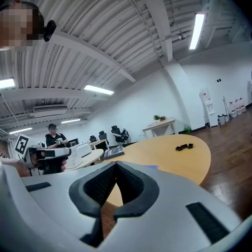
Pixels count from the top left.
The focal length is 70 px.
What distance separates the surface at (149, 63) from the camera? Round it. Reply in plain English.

2.4 m.

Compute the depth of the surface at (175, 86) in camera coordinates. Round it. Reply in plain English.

2.4 m from the camera.

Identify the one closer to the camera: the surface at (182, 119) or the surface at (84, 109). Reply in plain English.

The surface at (182, 119) is the nearer one.

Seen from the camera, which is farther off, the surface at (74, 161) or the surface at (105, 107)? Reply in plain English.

The surface at (105, 107), I'd say.

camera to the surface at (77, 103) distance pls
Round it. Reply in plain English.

It's about 3.3 m away.

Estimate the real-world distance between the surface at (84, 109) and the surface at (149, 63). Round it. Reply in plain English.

Around 4.3 m.

